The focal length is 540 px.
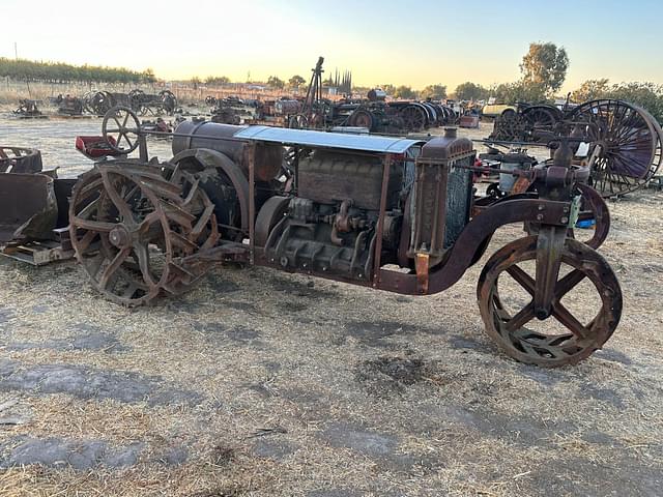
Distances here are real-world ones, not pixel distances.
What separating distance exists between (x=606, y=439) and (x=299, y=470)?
184cm

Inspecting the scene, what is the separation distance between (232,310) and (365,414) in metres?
1.95

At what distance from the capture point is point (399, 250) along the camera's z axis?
4.33 metres

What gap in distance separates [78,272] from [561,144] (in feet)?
15.4

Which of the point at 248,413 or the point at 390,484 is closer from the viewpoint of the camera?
the point at 390,484

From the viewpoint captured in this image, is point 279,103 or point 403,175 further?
point 279,103

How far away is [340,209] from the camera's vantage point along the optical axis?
438cm

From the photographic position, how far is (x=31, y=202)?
5695 mm

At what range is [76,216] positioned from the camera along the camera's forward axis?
195 inches

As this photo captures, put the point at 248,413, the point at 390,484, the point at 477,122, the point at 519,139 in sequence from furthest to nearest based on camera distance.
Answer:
the point at 477,122 → the point at 519,139 → the point at 248,413 → the point at 390,484

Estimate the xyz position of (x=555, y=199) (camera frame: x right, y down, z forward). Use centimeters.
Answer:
(156, -34, 379)

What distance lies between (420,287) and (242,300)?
1838 millimetres

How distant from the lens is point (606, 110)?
12.6 meters

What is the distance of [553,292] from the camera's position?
390 centimetres

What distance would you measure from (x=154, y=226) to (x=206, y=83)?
7745 centimetres

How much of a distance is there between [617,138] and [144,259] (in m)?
11.2

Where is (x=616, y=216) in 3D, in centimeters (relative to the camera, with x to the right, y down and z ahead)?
(513, -57, 979)

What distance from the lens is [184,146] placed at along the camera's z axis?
5.43 m

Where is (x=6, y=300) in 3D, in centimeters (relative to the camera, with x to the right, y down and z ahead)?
(-291, 47, 488)

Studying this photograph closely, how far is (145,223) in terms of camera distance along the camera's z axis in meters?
4.62

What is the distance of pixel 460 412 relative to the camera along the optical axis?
3453 mm

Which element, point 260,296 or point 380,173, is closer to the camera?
point 380,173

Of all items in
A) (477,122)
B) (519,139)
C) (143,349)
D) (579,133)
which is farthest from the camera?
(477,122)
